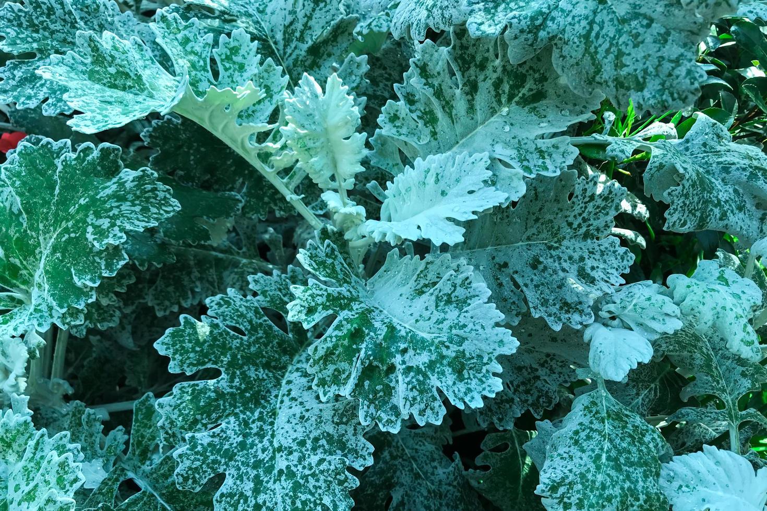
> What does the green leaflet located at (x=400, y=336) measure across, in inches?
3.3 inches
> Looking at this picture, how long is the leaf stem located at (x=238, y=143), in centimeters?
8.0 centimeters
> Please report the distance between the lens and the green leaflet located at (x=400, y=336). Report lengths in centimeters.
39.0 centimeters
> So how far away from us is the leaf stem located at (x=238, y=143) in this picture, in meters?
0.439 meters
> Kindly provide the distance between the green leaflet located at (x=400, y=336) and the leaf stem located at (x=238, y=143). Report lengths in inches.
4.6 inches
